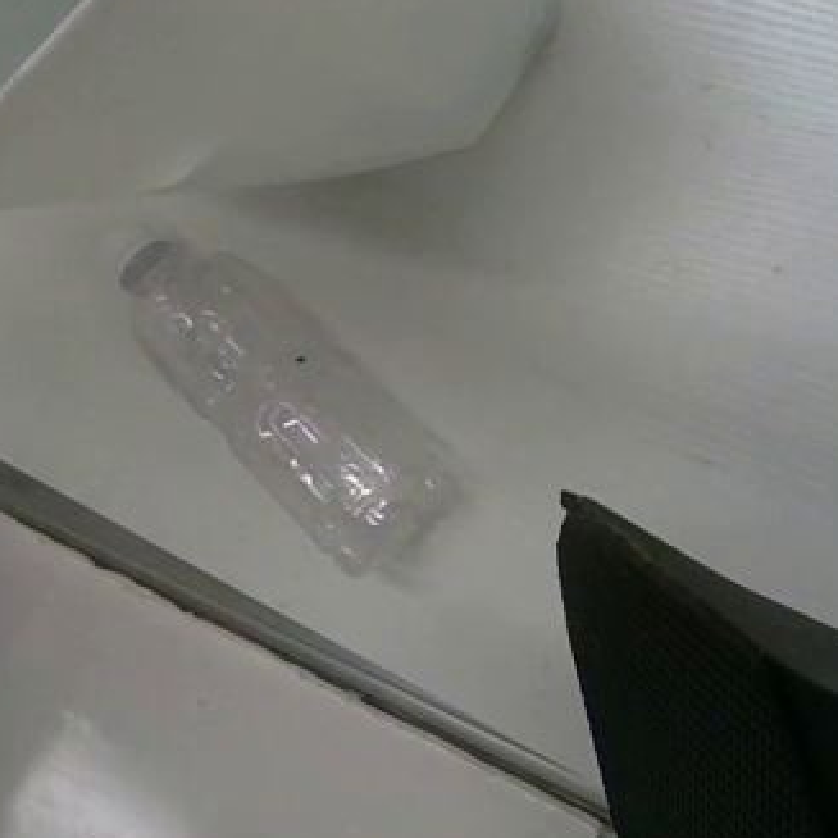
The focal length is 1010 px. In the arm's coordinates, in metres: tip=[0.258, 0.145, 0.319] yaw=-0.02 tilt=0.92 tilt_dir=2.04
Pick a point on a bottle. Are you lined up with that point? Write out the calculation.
Bottle: pixel (331, 444)
Where the gripper would land if it went straight down: (676, 369)
Offset right in the picture ≈ -0.143 m
Offset up in the picture ≈ -0.039 m
Picture right, in the arm's axes = (cos(yaw), sin(yaw)) = (cos(-0.02), sin(-0.02)) = (1.000, -0.020)
Picture up, in the arm's axes = (-sin(yaw), cos(yaw)) = (0.020, 1.000)
Move = offset right * picture right + offset up * picture up = -0.143 * (1.000, -0.020) + (-0.039) * (0.020, 1.000) = (-0.144, -0.036) m
New position = tip + move = (0.258, 0.145) + (-0.144, -0.036) = (0.114, 0.109) m
Distance to move = sqrt((-0.144)^2 + (-0.036)^2) = 0.148 m
Lined up (within 0.02 m)? 0.148 >= 0.02, so no
